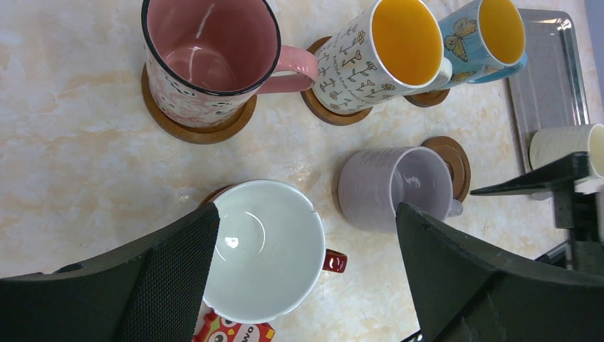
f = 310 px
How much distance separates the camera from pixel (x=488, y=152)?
Estimated at 51.0 cm.

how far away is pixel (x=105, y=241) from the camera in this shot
Pixel (x=105, y=241) sits about 27.0 cm away.

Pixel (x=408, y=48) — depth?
Approximately 30.4 cm.

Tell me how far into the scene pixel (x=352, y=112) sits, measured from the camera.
Approximately 36.9 cm.

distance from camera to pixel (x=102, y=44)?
The depth is 27.7 cm.

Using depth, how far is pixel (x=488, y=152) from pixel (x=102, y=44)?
My estimate is 54.9 cm.

